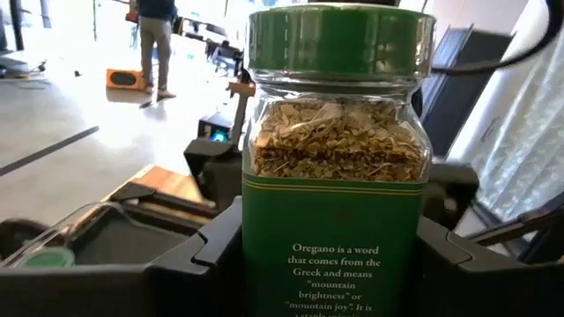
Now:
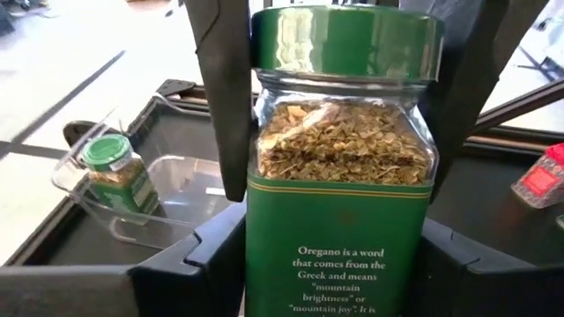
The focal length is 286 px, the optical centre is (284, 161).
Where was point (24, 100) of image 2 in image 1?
out of view
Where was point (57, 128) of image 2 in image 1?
out of view
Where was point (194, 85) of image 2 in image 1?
[154, 192]
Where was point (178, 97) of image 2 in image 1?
[136, 202]
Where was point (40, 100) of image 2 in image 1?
out of view
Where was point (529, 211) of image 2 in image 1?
out of view
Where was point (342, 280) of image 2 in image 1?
moved
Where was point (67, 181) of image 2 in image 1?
out of view
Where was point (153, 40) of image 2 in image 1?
[124, 125]
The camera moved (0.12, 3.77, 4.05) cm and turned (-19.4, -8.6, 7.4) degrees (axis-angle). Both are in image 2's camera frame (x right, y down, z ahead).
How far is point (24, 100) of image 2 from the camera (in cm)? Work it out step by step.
Match in image 1: out of view, so can't triangulate
Depth ≈ 186.8 cm
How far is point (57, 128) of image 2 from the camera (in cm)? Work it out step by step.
Match in image 1: out of view, so can't triangulate
Depth ≈ 170.0 cm
